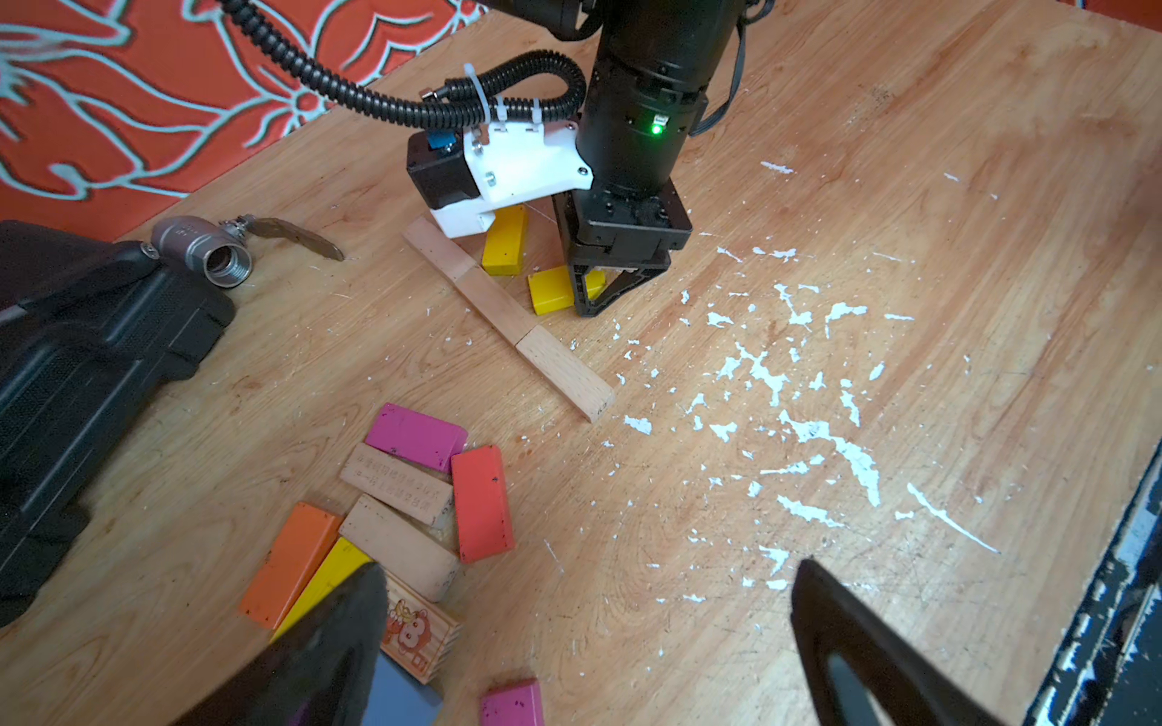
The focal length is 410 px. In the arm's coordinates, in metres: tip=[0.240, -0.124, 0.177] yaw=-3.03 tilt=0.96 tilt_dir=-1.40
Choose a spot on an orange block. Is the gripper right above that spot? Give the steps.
Orange block: pixel (288, 564)
Where the gripper would land: (615, 582)
Offset right in the image ≈ -0.196 m
Offset up in the image ≈ 0.010 m
Image right, in the arm's axes = (cos(yaw), sin(yaw)) = (cos(-3.03), sin(-3.03)) = (-0.994, -0.111)
Image up, in the arm's axes = (-sin(yaw), cos(yaw)) = (0.111, -0.994)
Move = offset right × image right + offset up × image up = -0.196 × (-0.994, -0.111) + 0.010 × (0.111, -0.994) = (0.196, 0.012) m
New position = tip + move = (0.240, -0.124) + (0.196, 0.012) = (0.436, -0.112) m
Length of the move = √(0.196² + 0.012²) = 0.196 m
Lined up (within 0.02 m)? 0.196 ≥ 0.02, so no
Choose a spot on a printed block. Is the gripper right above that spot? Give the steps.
Printed block: pixel (419, 633)
Where the gripper would land: (615, 582)
Offset right in the image ≈ -0.107 m
Offset up in the image ≈ -0.023 m
Image right, in the arm's axes = (cos(yaw), sin(yaw)) = (cos(-3.03), sin(-3.03)) = (-0.994, -0.111)
Image up, in the arm's axes = (-sin(yaw), cos(yaw)) = (0.111, -0.994)
Move = offset right × image right + offset up × image up = -0.107 × (-0.994, -0.111) + (-0.023) × (0.111, -0.994) = (0.104, 0.035) m
New position = tip + move = (0.240, -0.124) + (0.104, 0.035) = (0.344, -0.089) m
Length of the move = √(0.104² + 0.035²) = 0.110 m
Lined up (within 0.02 m)? 0.110 ≥ 0.02, so no
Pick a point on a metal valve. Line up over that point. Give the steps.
Metal valve: pixel (201, 249)
Where the gripper would land: (615, 582)
Offset right in the image ≈ -0.319 m
Offset up in the image ≈ 0.220 m
Image right, in the arm's axes = (cos(yaw), sin(yaw)) = (cos(-3.03), sin(-3.03)) = (-0.994, -0.111)
Image up, in the arm's axes = (-sin(yaw), cos(yaw)) = (0.111, -0.994)
Move = offset right × image right + offset up × image up = -0.319 × (-0.994, -0.111) + 0.220 × (0.111, -0.994) = (0.342, -0.183) m
New position = tip + move = (0.240, -0.124) + (0.342, -0.183) = (0.582, -0.307) m
Length of the move = √(0.342² + (-0.183)²) = 0.388 m
Lined up before the move (within 0.02 m)? 0.388 ≥ 0.02, so no
